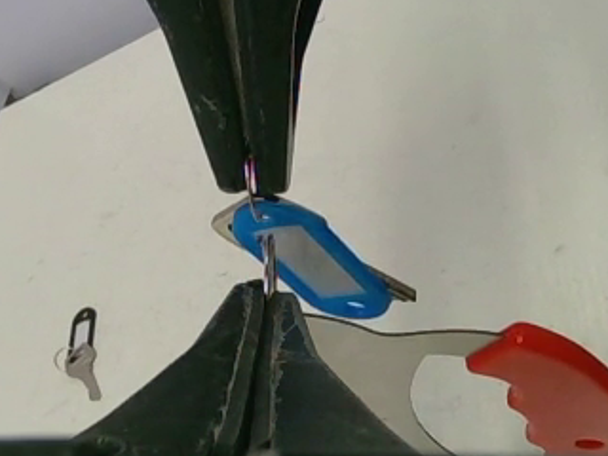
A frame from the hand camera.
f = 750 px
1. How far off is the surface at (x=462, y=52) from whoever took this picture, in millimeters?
492 millimeters
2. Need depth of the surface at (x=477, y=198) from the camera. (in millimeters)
423 millimeters
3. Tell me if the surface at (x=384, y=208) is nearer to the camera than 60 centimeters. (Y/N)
Y
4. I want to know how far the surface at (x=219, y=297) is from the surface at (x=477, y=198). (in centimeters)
18 centimeters
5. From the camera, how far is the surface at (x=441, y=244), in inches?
17 inches
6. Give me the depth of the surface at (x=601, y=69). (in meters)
0.42 meters
